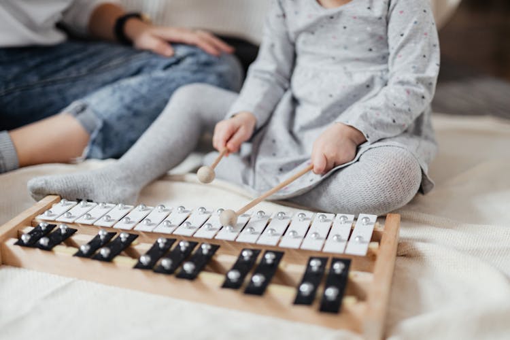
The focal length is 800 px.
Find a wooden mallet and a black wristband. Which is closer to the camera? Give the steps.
Wooden mallet: pixel (234, 215), depth: about 97.7 cm
Black wristband: pixel (122, 26), depth: about 146.1 cm
Compare the depths: 97.7 < 146.1
Answer: wooden mallet
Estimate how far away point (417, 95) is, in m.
1.081
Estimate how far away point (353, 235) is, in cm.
95.0
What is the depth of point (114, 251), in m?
0.959
